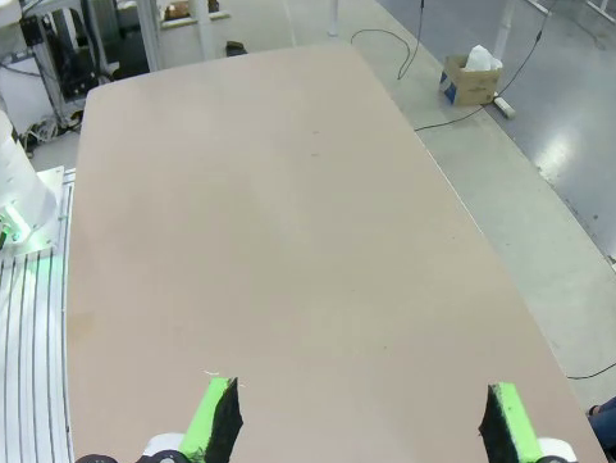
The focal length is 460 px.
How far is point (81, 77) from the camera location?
229.3 centimetres

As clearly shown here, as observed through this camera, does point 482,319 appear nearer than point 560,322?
Yes

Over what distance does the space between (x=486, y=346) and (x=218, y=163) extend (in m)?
0.501

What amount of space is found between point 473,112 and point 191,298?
2.232 metres

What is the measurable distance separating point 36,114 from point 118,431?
2.307m

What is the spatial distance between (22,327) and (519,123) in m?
2.508

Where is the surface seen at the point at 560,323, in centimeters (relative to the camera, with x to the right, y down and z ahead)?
(96.7, 34.9, 154.4)

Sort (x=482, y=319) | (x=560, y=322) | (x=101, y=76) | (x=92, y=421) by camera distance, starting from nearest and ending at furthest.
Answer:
(x=92, y=421) → (x=482, y=319) → (x=560, y=322) → (x=101, y=76)

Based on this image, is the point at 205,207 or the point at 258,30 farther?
the point at 258,30

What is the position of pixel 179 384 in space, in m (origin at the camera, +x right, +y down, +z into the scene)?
(-0.152, 0.178, 0.504)

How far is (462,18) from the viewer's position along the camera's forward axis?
3225mm

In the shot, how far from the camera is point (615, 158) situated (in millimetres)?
2207

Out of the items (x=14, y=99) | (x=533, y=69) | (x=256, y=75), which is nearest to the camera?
(x=256, y=75)

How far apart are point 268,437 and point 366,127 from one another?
0.554 m

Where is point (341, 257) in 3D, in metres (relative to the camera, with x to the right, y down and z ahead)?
(0.045, 0.035, 0.620)

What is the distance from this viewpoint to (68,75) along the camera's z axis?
88.18 inches

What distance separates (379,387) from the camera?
49.9 cm

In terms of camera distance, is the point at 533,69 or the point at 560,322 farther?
the point at 533,69

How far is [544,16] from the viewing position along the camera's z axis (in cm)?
349.2

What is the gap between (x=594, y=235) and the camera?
183.3 centimetres

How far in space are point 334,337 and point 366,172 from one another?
0.297 m

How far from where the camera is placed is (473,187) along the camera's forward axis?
1996mm

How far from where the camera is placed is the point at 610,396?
1.343 metres
